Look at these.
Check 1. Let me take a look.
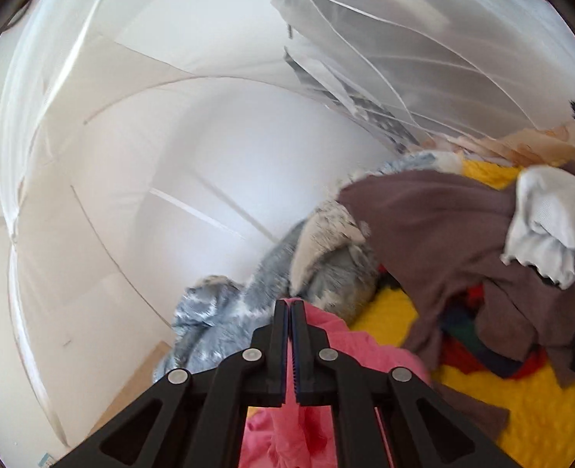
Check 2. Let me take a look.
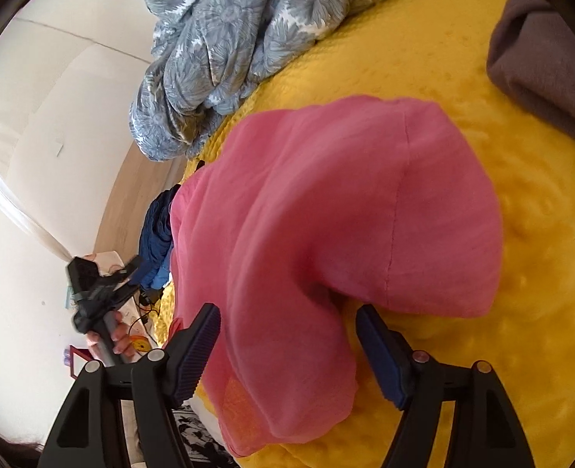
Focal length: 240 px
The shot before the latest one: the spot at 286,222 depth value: 1242 millimeters
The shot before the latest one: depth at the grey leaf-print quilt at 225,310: 664 millimeters
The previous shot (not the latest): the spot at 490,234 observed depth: 230 millimeters
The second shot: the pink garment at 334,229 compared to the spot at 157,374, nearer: the spot at 157,374
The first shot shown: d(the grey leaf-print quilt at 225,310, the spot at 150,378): 1127 millimeters
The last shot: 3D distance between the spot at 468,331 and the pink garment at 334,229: 83 millimeters
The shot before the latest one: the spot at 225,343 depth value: 592 millimeters
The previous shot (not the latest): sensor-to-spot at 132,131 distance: 853 millimeters
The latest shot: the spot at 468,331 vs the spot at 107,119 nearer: the spot at 468,331
